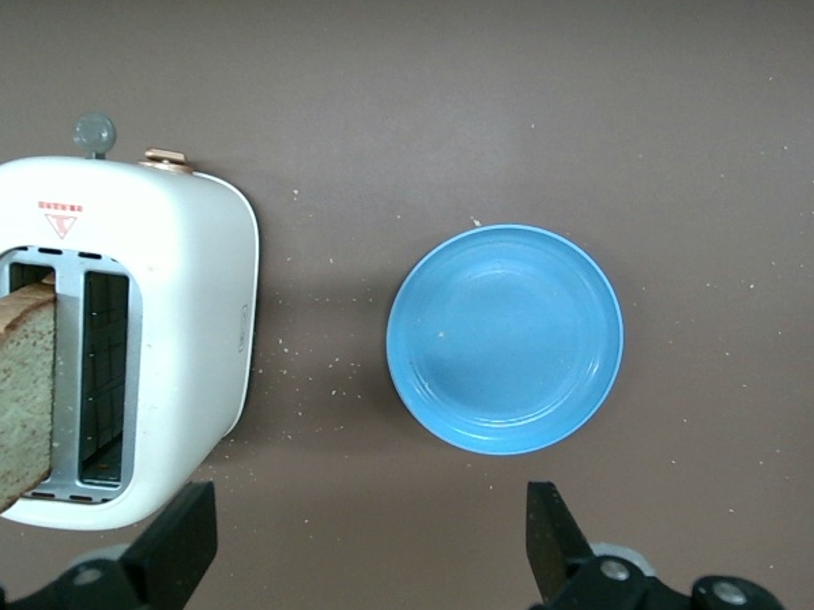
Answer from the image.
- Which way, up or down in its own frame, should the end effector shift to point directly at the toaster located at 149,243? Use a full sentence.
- In the tool frame, the vertical direction toward the toaster located at 149,243 is up.
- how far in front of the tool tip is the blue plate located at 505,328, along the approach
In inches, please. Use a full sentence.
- The fingertips would come level with the blue plate located at 505,328 after a forward move of 11.7 in.
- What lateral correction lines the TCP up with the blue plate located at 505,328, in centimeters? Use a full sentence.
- The left-right offset of the blue plate located at 505,328 with respect to the end effector is 9.6 cm to the right.
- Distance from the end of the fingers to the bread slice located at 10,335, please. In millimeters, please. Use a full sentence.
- The distance from the fingertips to the bread slice located at 10,335 is 215 mm.
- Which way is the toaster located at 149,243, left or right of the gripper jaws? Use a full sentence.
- To grasp the toaster located at 149,243, the jaws have to slide left.
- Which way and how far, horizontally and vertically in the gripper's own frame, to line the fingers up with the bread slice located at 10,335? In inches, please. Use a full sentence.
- The in-plane displacement from the gripper axis to the bread slice located at 10,335 amounts to 7.4 in to the left and 1.3 in up.
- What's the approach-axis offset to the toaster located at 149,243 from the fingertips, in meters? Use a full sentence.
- The along-axis distance from the fingertips to the toaster located at 149,243 works out to 0.132 m.
